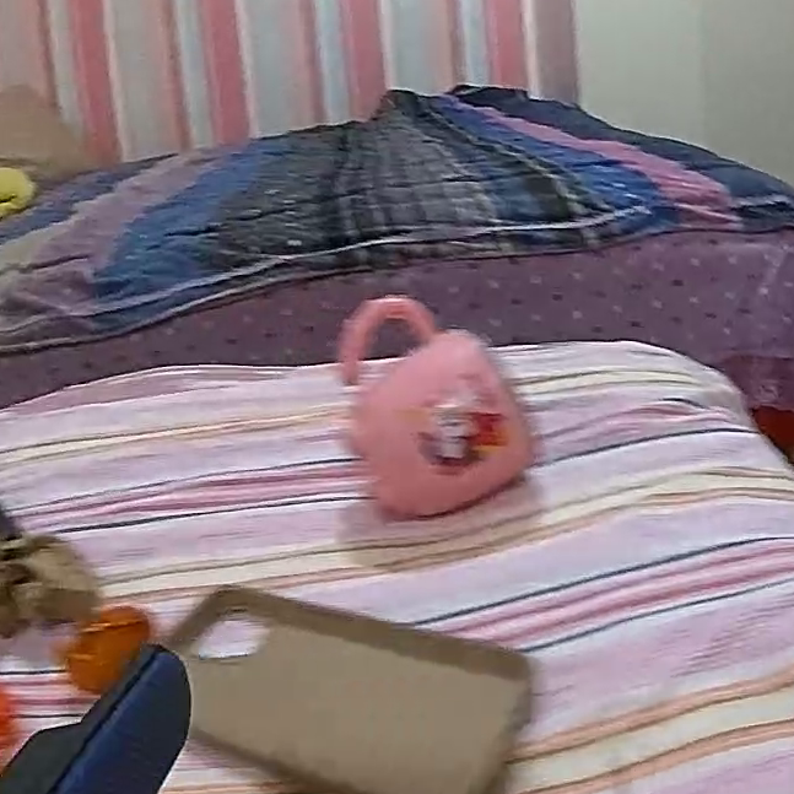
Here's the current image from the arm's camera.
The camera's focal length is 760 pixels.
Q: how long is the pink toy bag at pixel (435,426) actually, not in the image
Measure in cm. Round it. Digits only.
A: 11
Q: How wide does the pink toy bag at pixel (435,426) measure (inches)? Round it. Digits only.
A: 3
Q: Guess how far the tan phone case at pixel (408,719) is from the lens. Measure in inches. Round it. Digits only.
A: 10
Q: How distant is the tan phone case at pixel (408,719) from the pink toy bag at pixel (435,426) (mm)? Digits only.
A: 133
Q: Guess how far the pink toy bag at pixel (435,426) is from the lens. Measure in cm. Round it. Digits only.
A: 33
